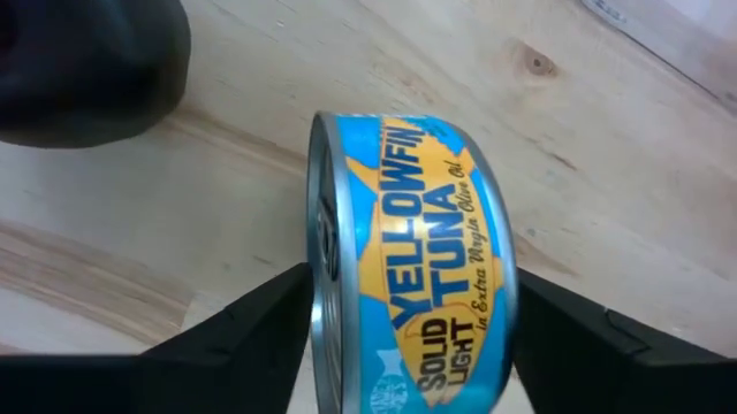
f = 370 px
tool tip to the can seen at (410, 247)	42mm.
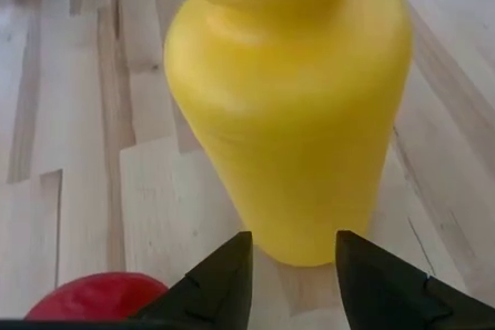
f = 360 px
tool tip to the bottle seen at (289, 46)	56mm.
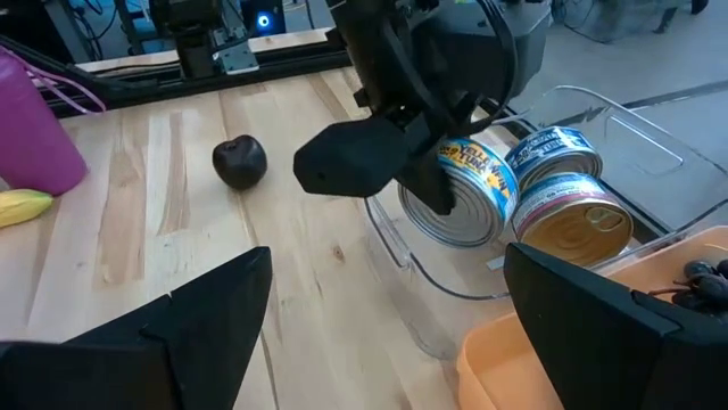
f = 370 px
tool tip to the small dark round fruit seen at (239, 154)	313mm.
